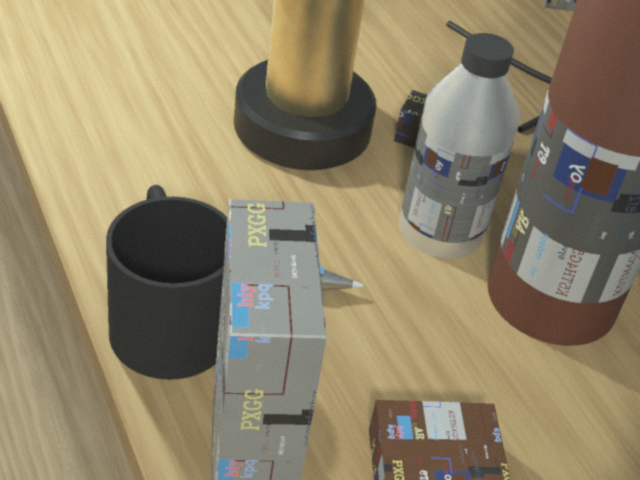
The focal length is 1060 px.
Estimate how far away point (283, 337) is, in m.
0.430
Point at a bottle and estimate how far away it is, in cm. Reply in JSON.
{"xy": [461, 152], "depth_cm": 66.2}
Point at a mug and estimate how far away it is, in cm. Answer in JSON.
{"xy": [165, 312], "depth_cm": 58.1}
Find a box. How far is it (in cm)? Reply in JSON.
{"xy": [267, 341], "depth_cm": 43.1}
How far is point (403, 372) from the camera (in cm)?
64.5
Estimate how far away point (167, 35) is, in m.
0.883
